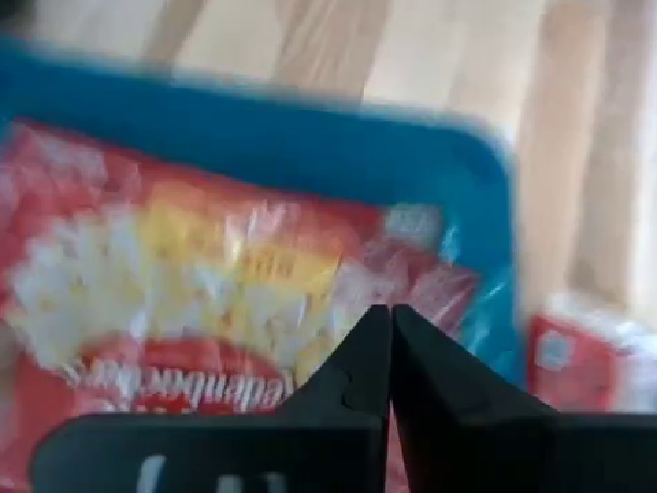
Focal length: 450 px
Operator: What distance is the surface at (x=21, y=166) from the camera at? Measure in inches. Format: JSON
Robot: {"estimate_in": 6}
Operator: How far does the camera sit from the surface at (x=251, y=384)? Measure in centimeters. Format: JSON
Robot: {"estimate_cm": 14}
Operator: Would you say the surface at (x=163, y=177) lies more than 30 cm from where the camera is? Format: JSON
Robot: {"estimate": false}
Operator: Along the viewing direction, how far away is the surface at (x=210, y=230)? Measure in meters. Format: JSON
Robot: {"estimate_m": 0.15}
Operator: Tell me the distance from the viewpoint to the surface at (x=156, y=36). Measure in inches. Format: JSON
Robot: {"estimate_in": 9}
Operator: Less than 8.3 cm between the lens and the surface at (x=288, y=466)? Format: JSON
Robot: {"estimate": true}
